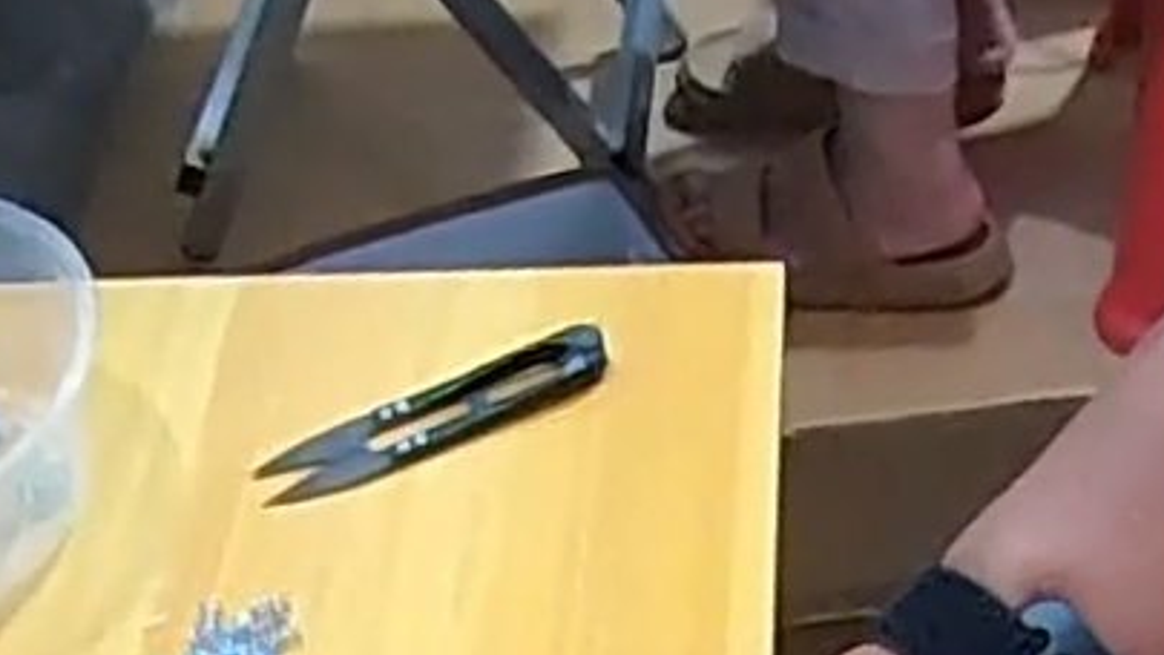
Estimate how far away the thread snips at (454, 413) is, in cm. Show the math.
Edge pixels: (268, 491), (608, 347)
Real size ≈ 10.5 cm
Size in pixels = √((608 − 268)² + (491 − 347)²) = 369 px
Focal length ≈ 1800 px
Depth = focal length × real size ÷ size in pixels = 1800 × 10.5 ÷ 369 = 51.2 cm
